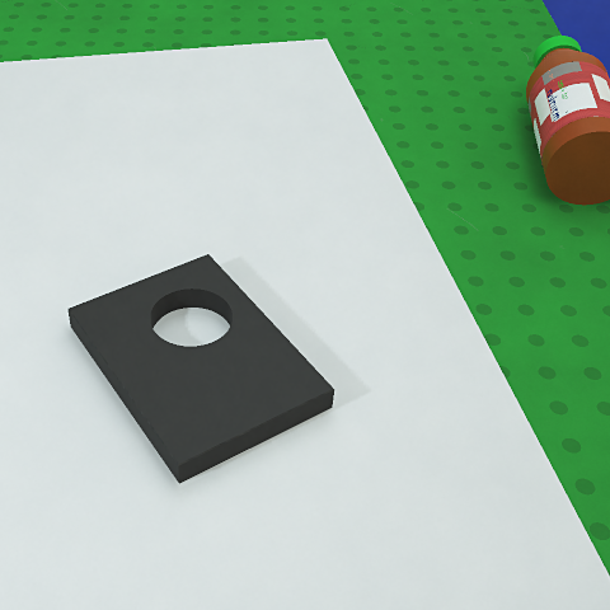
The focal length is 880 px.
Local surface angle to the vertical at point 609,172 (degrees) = 0
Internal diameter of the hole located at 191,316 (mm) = 39
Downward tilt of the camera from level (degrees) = 43
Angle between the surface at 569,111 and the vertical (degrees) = 56
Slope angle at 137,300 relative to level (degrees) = 0
